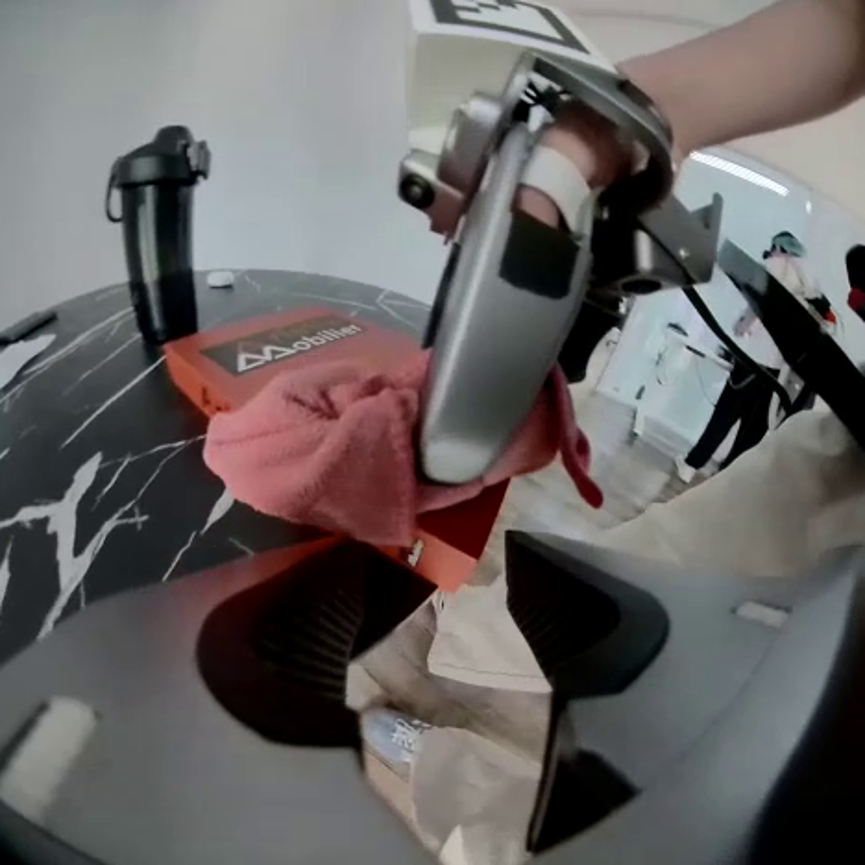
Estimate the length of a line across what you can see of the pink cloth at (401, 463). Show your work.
True span ≈ 6.2 cm
Endpoints: (392, 371), (409, 542)
Apparent span = sqrt((409 - 392)^2 + (542 - 371)^2) = 172 px
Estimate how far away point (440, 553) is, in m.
0.100
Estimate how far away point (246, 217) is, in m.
0.574
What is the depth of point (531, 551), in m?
0.061
